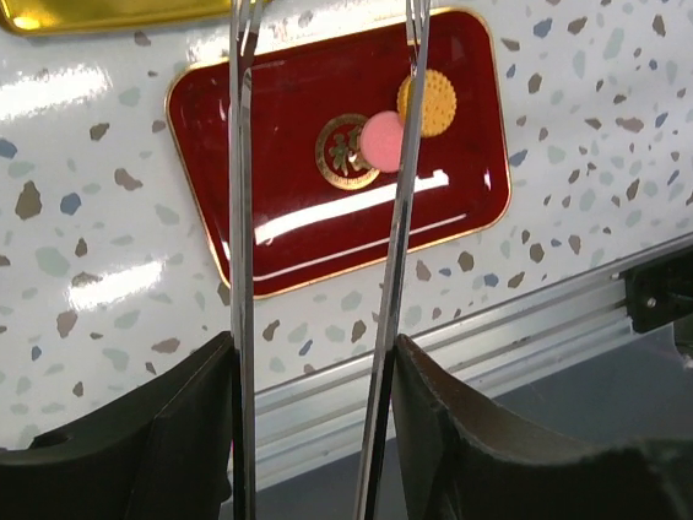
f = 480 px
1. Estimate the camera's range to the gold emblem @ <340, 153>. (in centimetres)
36.0 centimetres
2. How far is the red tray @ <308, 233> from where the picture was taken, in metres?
0.371 metres
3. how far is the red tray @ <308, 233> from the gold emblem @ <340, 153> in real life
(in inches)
2.6 inches
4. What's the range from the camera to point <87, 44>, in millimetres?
303 millimetres
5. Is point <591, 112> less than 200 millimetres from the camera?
nope
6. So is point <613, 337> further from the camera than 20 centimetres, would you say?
yep
